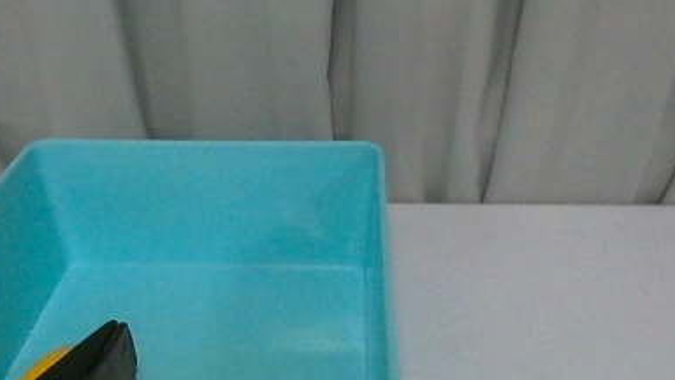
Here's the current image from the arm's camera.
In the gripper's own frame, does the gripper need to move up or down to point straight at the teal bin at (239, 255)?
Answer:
down
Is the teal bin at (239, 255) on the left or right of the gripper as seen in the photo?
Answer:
left
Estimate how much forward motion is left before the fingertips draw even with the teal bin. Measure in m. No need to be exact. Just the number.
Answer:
0.31
